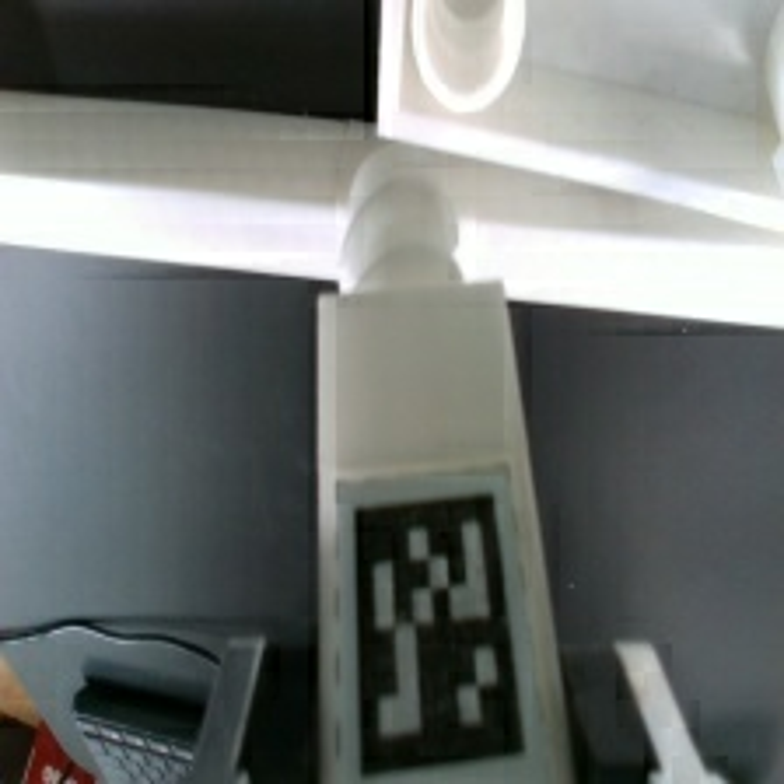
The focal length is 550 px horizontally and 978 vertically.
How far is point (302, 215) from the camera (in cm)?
19.6
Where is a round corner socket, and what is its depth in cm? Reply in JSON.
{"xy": [467, 54], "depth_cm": 17.8}
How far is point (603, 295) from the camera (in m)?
0.198
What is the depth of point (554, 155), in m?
0.177
